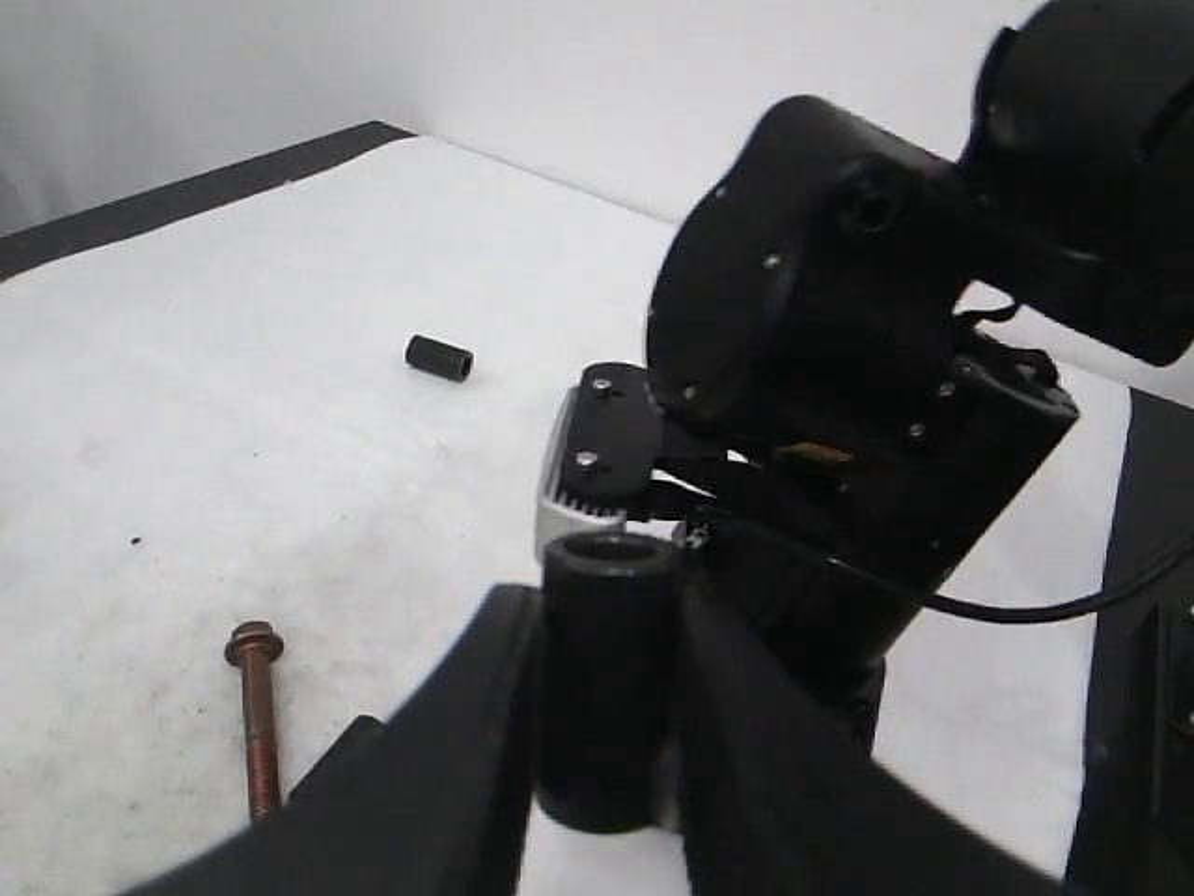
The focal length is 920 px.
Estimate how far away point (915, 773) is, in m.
0.336
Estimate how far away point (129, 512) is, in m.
0.392
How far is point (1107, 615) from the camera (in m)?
0.424
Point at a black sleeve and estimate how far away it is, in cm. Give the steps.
Position in the image: (607, 700)
Endpoints: (594, 833), (616, 530)
Size in the image = sqrt((616 - 594)**2 + (833 - 530)**2) = 304 px
Real size ~ 3.5 cm
Distance from the camera = focal length * real size / size in the image = 920 * 3.5 / 304 = 10.6 cm
